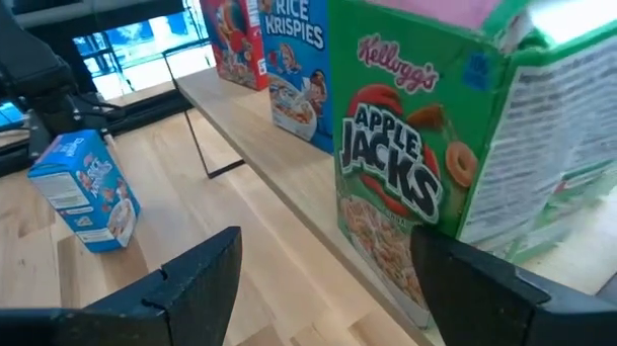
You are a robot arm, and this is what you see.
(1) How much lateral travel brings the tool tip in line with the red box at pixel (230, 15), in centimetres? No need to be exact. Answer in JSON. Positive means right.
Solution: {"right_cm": -7}
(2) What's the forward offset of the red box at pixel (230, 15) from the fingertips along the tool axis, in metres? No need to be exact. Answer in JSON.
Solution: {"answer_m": 0.24}
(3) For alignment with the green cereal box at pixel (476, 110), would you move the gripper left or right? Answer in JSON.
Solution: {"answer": "right"}
